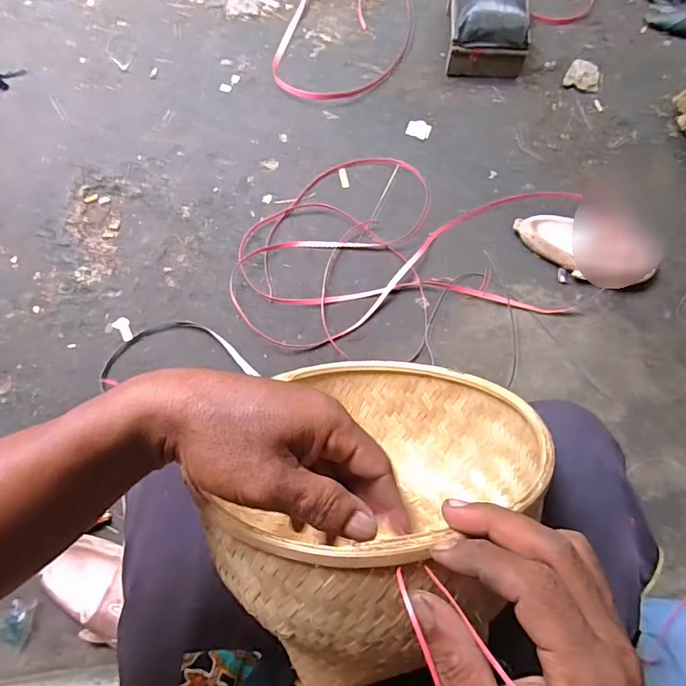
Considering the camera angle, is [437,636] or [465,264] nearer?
[437,636]

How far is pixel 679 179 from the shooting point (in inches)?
39.52

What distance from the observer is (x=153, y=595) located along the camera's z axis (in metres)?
0.399

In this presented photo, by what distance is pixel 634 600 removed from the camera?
377 mm

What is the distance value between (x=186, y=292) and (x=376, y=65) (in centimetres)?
71.4

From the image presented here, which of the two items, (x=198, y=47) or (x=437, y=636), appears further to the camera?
(x=198, y=47)

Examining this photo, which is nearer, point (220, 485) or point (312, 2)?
point (220, 485)

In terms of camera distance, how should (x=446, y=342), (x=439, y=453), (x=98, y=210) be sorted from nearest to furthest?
(x=439, y=453), (x=446, y=342), (x=98, y=210)

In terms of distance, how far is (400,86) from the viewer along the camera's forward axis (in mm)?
1153

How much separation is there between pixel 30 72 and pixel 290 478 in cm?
138.7

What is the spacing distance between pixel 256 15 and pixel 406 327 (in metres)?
0.932

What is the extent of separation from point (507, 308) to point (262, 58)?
0.844 metres

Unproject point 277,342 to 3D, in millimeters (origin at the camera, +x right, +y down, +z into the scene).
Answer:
(-127, -1, 935)

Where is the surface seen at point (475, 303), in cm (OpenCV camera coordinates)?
(26.1, -7.7, 95.2)

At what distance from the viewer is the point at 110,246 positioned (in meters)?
1.051

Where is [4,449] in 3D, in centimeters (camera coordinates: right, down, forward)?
(-16.4, 5.2, 23.6)

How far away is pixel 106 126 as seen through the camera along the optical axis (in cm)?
113.1

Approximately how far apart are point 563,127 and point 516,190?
0.707ft

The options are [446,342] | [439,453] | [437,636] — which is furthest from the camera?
[446,342]

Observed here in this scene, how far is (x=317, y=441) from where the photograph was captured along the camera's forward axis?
25.8cm

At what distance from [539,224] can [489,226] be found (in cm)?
10.0

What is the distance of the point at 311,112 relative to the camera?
1.133 m

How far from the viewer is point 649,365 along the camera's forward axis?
0.906m
